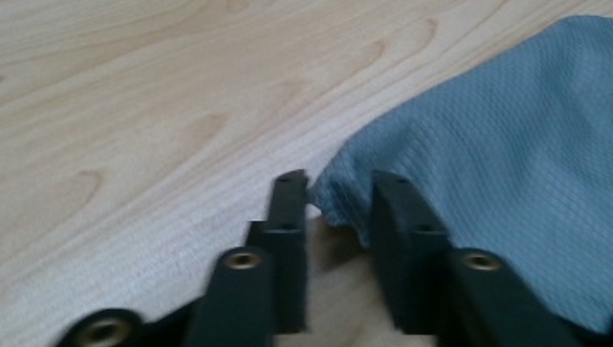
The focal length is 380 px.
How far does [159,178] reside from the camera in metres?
0.14

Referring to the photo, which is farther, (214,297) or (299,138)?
(299,138)

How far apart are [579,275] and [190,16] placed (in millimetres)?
182

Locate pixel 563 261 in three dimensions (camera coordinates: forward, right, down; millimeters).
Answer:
(106, 73, 25)

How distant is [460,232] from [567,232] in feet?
0.11

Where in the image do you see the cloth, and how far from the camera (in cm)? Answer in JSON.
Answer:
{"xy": [543, 171], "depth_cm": 13.3}

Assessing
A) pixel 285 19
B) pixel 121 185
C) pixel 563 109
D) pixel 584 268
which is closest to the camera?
pixel 584 268

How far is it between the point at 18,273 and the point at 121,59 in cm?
9.4

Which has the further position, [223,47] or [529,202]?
[223,47]

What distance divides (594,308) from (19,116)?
200 mm

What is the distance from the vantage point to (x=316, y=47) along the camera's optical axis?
175 millimetres

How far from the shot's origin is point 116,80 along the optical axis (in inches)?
6.13

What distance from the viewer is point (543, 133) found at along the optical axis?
146mm

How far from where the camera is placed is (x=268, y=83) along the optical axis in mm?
162

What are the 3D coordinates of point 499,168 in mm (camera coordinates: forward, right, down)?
(131, 67, -2)

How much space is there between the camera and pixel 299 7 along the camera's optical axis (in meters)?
0.19

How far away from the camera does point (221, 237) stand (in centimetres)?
12.7

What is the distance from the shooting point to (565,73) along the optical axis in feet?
0.55
